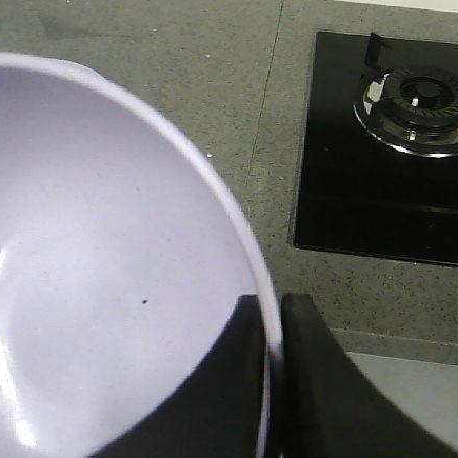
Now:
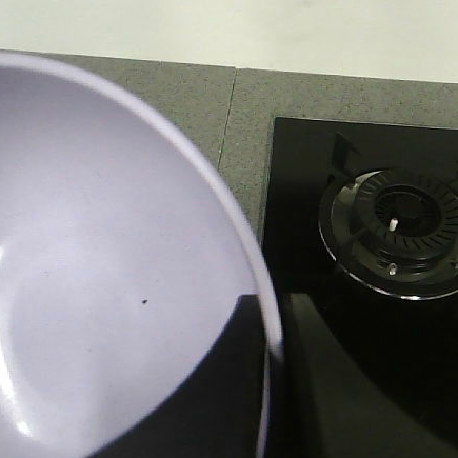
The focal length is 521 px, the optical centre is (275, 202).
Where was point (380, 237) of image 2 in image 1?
[403, 108]
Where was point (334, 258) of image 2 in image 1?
[365, 127]
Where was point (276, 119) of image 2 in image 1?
[318, 33]
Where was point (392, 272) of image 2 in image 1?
[411, 137]
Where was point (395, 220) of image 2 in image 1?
[416, 99]
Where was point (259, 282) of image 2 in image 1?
moved
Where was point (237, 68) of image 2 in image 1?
out of view
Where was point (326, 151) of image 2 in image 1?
[360, 56]
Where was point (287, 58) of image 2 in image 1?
out of view
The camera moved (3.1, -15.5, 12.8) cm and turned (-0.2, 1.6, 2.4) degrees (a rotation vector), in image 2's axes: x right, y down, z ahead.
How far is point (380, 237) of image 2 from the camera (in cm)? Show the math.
Same point in image 1: (403, 108)
Lens distortion: small
Without the rotation = (403, 108) rotated by (0.2, -1.6, -2.4) degrees = (384, 102)
Shift in y = 102 - 237 = -135 px
Pixels from centre = 102 - 202 = -100 px
Depth = (focal length * move down - pixels from centre * move ahead) / shift = (521 * (-15.5) - (-100) * 12.8) / (-135) = (-8075.5 - (-1280)) / (-135) = -6795.5 / (-135) = 50.3 cm
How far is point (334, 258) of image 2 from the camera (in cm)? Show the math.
Same point in image 1: (365, 127)
Lens distortion: small
Without the rotation = (365, 127) rotated by (0.2, -1.6, -2.4) degrees = (347, 122)
Shift in y = 122 - 258 = -136 px
Pixels from centre = 122 - 202 = -80 px
Depth = (focal length * move down - pixels from centre * move ahead) / shift = (521 * (-15.5) - (-80) * 12.8) / (-136) = (-8075.5 - (-1024)) / (-136) = -7051.5 / (-136) = 51.8 cm
